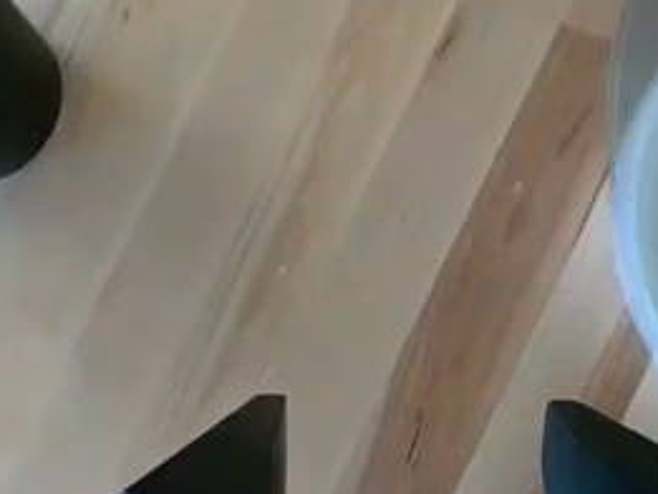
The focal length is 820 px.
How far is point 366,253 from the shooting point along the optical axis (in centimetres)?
33.9

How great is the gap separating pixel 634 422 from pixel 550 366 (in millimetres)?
37

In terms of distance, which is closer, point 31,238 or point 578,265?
point 578,265

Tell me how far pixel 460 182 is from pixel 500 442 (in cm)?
10.5

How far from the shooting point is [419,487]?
31.3 centimetres

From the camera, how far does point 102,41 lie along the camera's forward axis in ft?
1.300

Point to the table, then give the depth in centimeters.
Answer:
(298, 167), 35.6 centimeters

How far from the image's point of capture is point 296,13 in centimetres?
37.1

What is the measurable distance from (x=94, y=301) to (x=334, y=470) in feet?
0.437

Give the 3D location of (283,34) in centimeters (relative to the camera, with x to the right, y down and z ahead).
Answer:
(-2.0, -9.4, 37.1)

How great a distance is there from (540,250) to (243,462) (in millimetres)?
256

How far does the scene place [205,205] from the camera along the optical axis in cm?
36.4

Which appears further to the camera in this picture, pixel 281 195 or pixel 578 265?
pixel 281 195

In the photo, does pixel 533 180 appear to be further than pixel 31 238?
No

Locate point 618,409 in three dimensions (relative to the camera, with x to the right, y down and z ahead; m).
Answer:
(0.109, 0.061, 0.300)

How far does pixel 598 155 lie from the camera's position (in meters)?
0.323

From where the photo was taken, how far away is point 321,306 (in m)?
0.339

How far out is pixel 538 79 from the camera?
33.5 cm
